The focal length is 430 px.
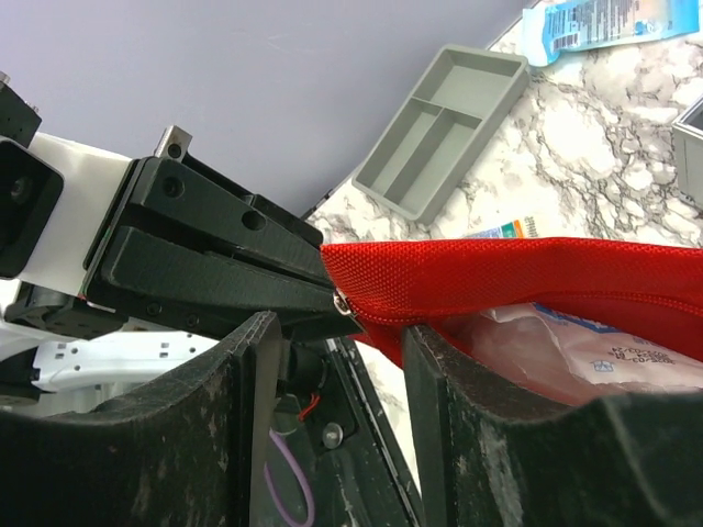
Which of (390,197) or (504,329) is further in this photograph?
(390,197)

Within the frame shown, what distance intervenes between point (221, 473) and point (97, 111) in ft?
1.857

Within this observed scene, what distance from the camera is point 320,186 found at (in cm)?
72.7

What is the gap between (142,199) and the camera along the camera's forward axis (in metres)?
0.154

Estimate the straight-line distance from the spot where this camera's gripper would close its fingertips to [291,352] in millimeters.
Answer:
381

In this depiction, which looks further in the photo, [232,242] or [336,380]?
[336,380]

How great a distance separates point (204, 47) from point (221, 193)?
431mm

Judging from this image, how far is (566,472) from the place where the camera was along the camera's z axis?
1.52 inches

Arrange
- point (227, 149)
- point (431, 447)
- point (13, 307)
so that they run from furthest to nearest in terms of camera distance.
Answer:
point (227, 149), point (13, 307), point (431, 447)

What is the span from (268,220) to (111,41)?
0.441 m

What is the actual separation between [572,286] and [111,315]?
267 mm

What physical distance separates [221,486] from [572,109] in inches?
21.00

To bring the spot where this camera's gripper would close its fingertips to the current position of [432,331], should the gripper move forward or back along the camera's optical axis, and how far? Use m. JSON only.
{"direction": "back", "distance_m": 0.030}

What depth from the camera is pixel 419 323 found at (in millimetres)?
129

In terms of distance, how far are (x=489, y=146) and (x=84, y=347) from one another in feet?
1.694

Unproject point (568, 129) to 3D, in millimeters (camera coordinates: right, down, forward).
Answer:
(240, -155, 480)

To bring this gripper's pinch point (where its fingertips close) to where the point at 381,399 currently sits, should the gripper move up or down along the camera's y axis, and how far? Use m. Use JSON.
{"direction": "down", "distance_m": 0.137}

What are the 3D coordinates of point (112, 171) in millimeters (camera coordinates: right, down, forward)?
(-93, -36, 163)

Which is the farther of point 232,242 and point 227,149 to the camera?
point 227,149

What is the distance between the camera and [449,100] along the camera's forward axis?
0.600m

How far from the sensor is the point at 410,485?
17.89 inches

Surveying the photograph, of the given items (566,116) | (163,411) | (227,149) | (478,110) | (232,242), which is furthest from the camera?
(227,149)

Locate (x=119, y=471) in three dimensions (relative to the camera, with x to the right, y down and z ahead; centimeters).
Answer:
(-2.9, 2.5, 5.2)

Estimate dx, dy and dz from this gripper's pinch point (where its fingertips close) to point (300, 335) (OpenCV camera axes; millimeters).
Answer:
(-20, 13, 57)

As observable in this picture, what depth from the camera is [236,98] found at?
568 millimetres

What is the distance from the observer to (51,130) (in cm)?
51.3

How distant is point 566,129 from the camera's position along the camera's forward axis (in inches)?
18.95
